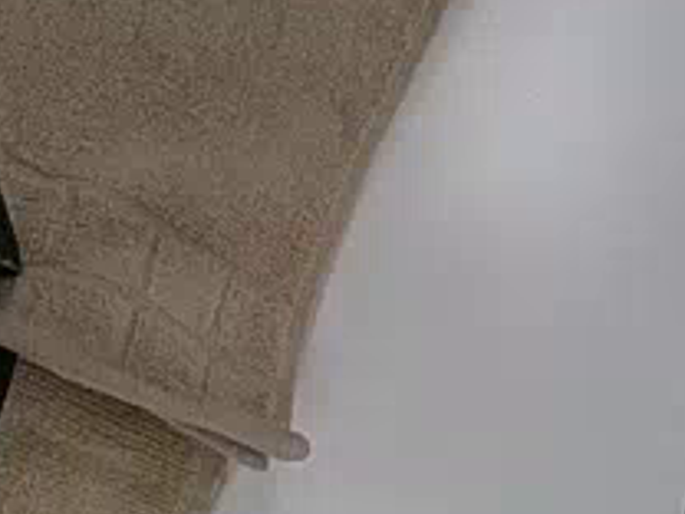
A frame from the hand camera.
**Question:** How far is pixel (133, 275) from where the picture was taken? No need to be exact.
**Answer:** 22 cm, roughly.

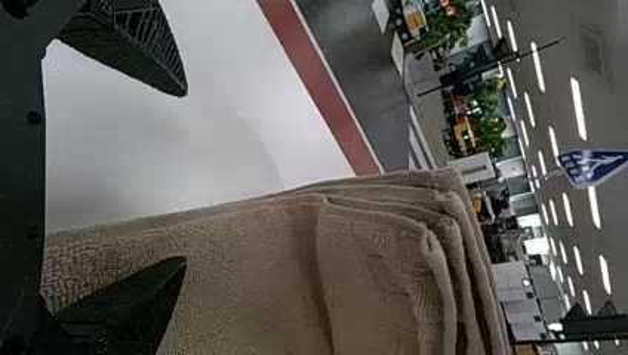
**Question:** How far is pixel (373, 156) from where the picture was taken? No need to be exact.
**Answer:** 333 cm, roughly.

